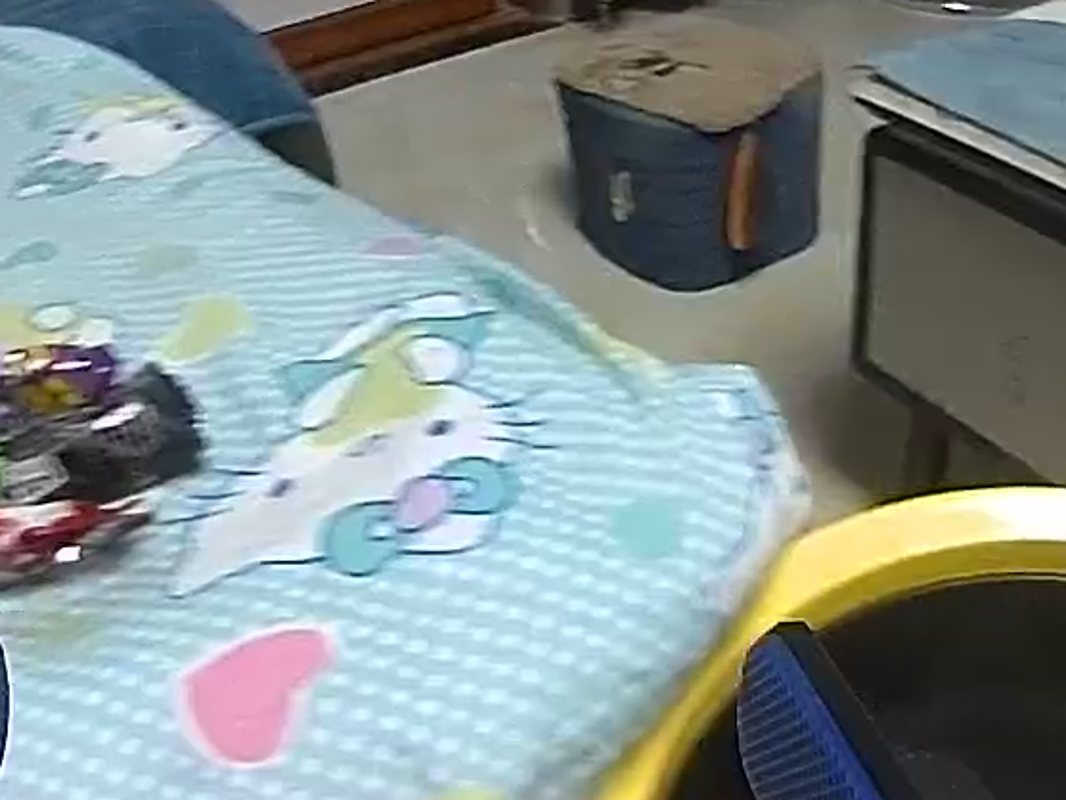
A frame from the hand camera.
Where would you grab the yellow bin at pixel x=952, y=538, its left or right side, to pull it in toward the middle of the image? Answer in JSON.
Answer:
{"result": "left"}
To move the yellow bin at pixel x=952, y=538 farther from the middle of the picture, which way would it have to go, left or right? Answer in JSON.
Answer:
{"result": "right"}
